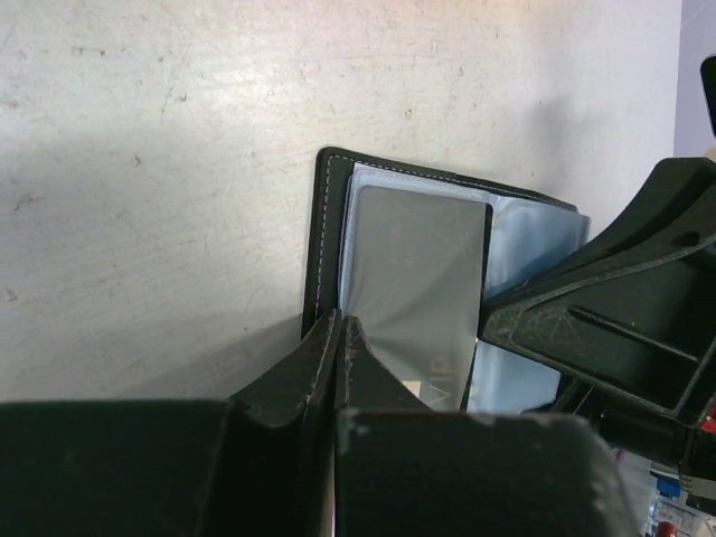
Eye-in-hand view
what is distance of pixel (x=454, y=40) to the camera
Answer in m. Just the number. 0.188
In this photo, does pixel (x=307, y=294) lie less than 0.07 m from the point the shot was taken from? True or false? False
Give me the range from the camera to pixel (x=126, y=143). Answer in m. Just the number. 0.103
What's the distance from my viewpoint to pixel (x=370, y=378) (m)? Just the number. 0.090
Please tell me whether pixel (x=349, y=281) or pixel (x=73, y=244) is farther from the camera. pixel (x=349, y=281)
